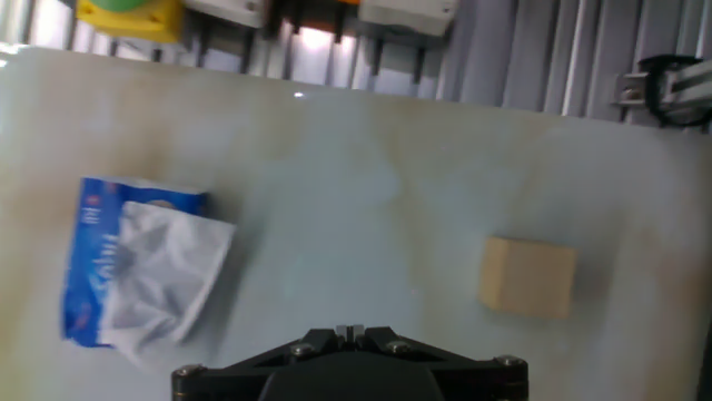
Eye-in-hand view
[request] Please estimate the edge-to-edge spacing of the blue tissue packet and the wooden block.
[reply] 24.8 centimetres
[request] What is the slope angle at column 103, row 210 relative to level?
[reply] 9°
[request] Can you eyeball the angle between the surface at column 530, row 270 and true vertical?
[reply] 88°
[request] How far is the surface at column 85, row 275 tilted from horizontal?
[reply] 25°
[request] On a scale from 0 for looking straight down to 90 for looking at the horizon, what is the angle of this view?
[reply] 2°
